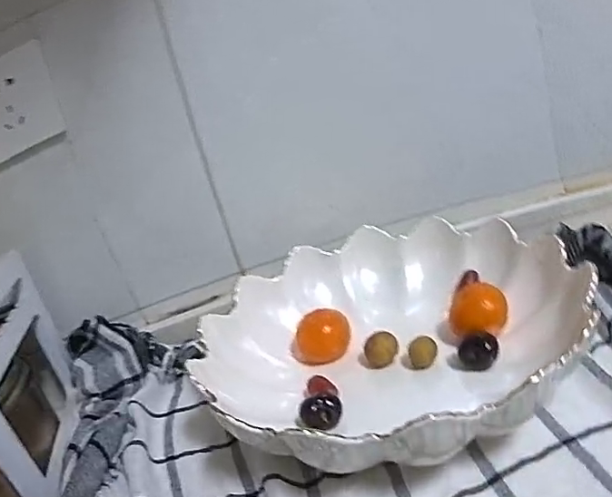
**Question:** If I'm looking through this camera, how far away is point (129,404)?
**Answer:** I'd estimate 43.8 cm.

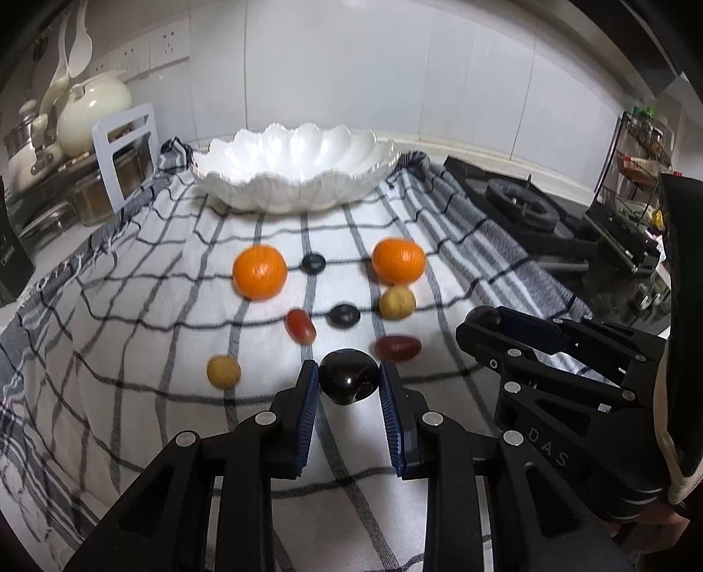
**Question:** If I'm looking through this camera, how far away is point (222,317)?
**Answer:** I'd estimate 19.7 cm.

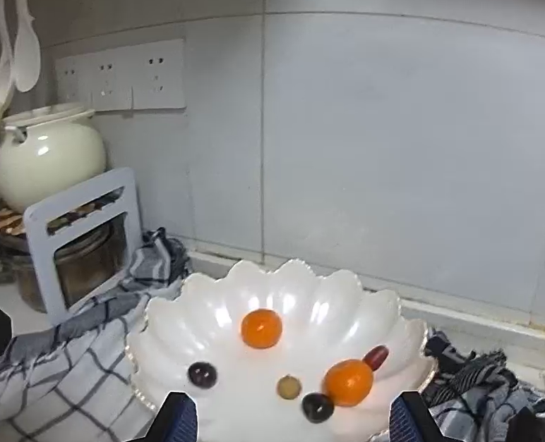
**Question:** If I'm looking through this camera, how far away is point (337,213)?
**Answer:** I'd estimate 49.8 cm.

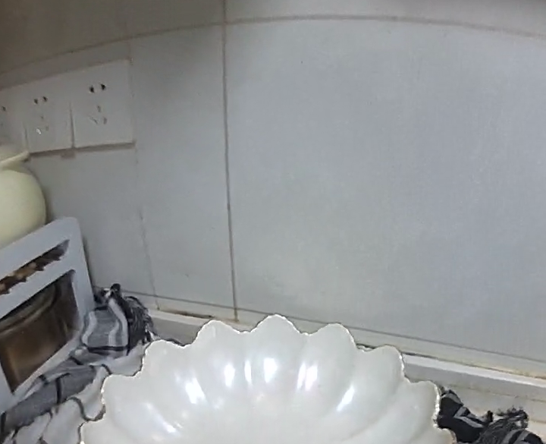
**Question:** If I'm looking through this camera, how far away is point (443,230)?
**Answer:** I'd estimate 39.6 cm.

